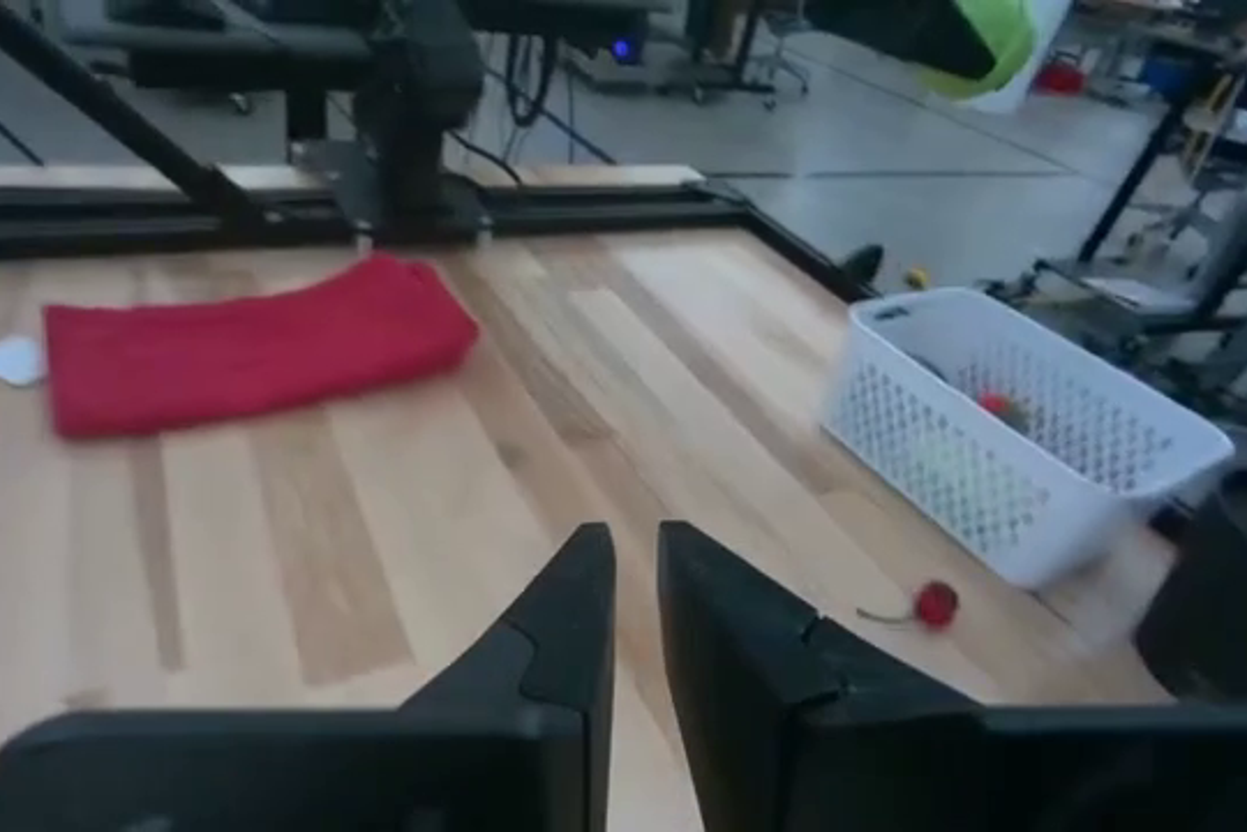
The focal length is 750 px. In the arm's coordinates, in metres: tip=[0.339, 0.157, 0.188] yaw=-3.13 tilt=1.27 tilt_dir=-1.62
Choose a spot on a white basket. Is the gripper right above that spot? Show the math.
White basket: at (1031, 495)
Where the gripper would land: below the picture
Offset right in the picture ≈ 0.276 m
Offset up in the picture ≈ 0.218 m
Picture right, in the arm's axes = (cos(yaw), sin(yaw)) = (cos(-3.13), sin(-3.13)) = (-1.000, -0.012)
Picture up, in the arm's axes = (-sin(yaw), cos(yaw)) = (0.012, -1.000)
Move = offset right × picture right + offset up × picture up = 0.276 × (-1.000, -0.012) + 0.218 × (0.012, -1.000) = (-0.273, -0.221) m
New position = tip + move = (0.339, 0.157) + (-0.273, -0.221) = (0.066, -0.064) m
Length of the move = √((-0.273)² + (-0.221)²) = 0.351 m
Lined up (within 0.02 m)? 0.351 ≥ 0.02, so no
